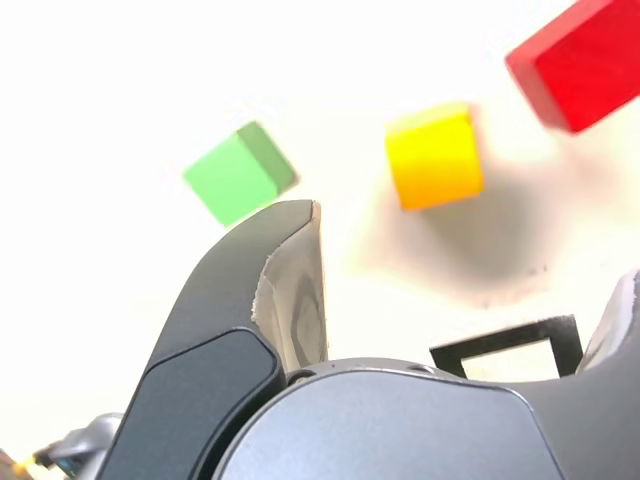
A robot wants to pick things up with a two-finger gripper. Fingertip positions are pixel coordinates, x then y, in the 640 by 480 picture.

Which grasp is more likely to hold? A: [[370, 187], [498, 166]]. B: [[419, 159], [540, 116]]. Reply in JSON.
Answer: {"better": "A", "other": "finger_hits_object"}

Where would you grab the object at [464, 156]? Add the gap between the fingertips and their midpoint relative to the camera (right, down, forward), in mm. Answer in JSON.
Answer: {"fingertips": [[371, 167], [486, 132]], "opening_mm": 62, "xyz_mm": [59, -49, 210]}

